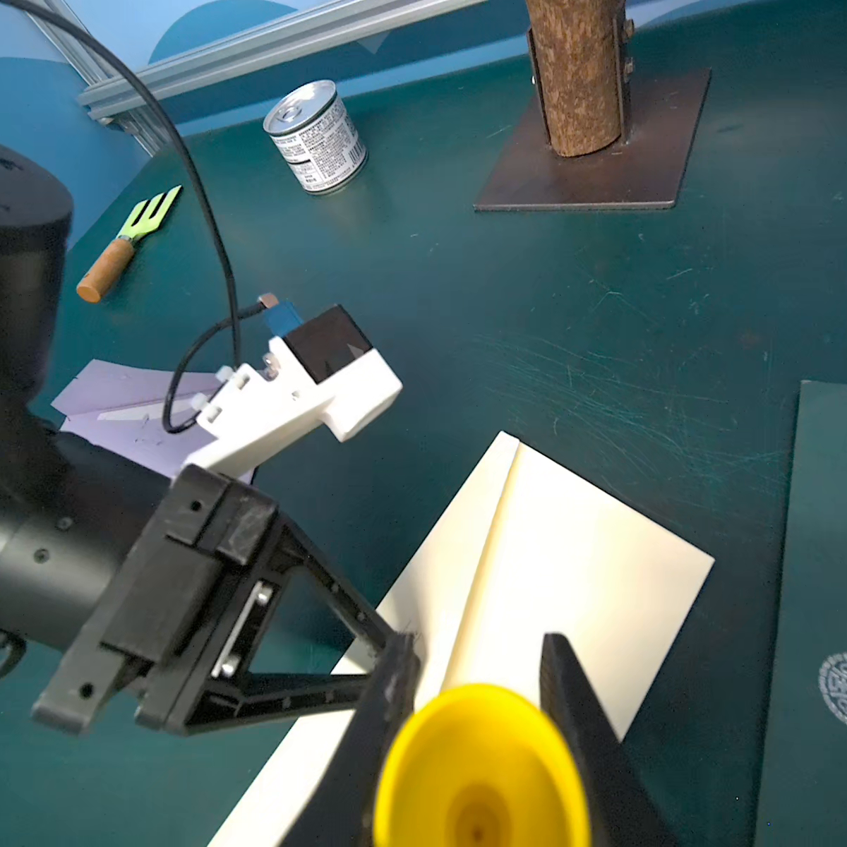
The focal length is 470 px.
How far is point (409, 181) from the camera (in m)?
0.436
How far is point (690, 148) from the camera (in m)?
0.333
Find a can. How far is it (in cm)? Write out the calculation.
Location: (309, 125)
Edges: (285, 159), (349, 117)
Size in the image = √((349 − 285)² + (159 − 117)²) = 77 px
Actual size ≈ 7.1 cm
Depth = focal length × actual size ÷ size in the image = 470 × 7.1 ÷ 77 = 43.3 cm
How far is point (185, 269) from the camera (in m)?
0.485
